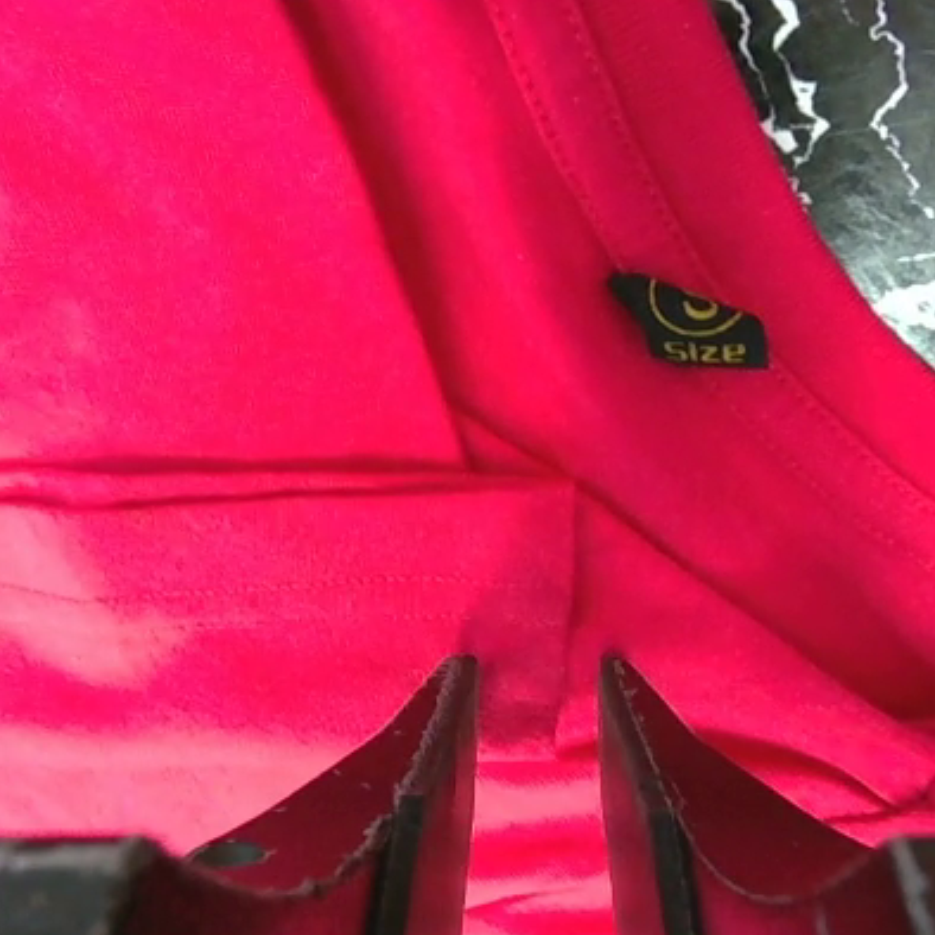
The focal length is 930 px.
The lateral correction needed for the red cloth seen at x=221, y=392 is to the left.
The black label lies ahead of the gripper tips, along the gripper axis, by 2.2 cm.
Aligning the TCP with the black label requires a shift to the right.
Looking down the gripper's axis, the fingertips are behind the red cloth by 2.6 cm.
